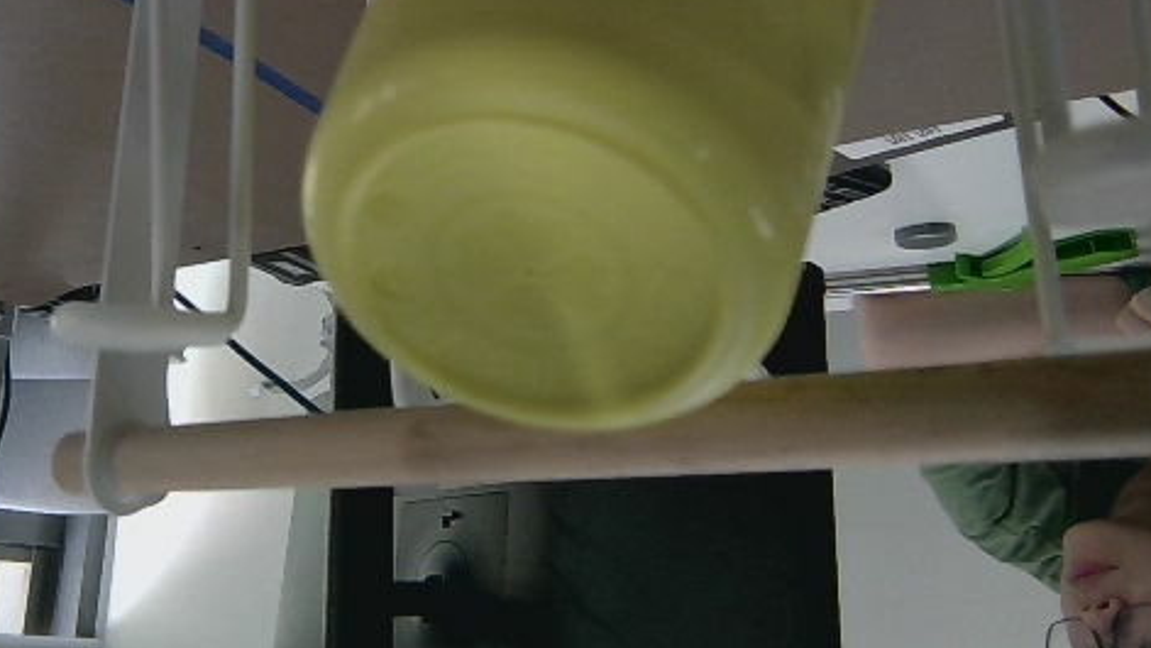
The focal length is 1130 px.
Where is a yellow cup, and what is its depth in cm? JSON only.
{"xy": [604, 64], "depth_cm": 10.3}
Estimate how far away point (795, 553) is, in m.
0.504
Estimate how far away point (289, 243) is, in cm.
64.1
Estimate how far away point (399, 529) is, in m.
0.748
